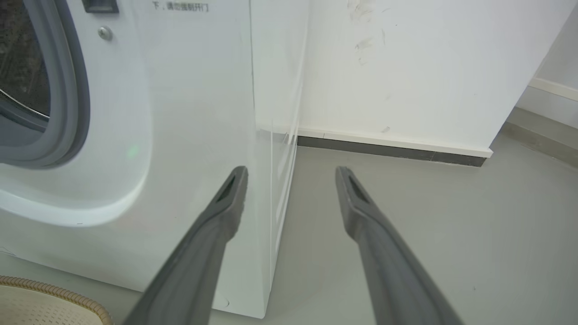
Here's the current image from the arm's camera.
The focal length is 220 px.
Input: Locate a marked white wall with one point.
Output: (406,67)
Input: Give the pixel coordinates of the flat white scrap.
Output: not visible
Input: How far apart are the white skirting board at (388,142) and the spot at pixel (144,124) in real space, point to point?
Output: 29.8 in
